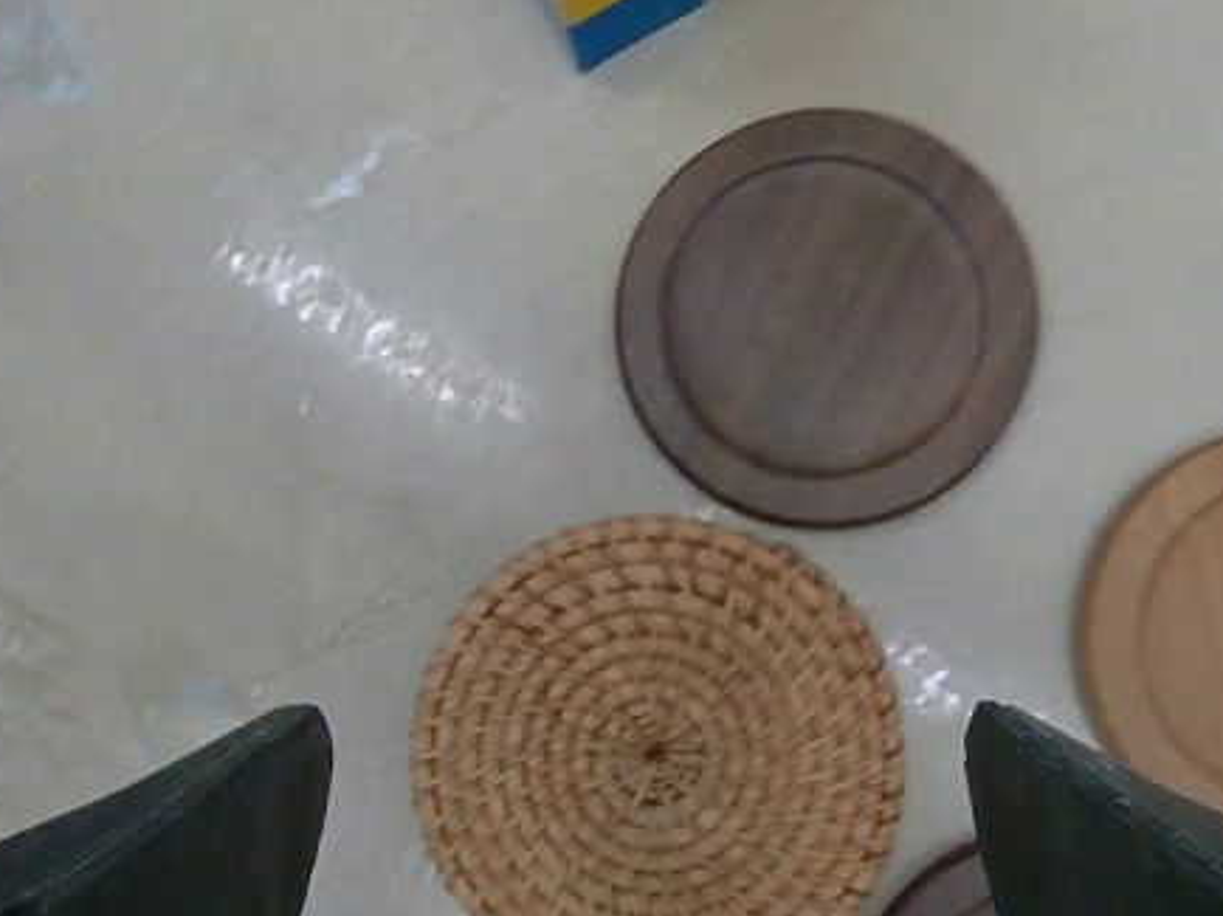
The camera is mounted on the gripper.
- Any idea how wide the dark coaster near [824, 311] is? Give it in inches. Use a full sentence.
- The real width of the dark coaster near [824, 311] is roughly 3.5 in.
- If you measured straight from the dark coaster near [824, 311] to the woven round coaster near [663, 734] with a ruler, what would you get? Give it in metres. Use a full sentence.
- Measured in 3D, the distance from the dark coaster near [824, 311] to the woven round coaster near [663, 734] is 0.098 m.
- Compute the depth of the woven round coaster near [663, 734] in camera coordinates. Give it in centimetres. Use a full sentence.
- From where the picture was taken, the woven round coaster near [663, 734] is about 24.3 cm away.
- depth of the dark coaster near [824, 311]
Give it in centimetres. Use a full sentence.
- The camera sees the dark coaster near [824, 311] at a depth of 23.8 cm.
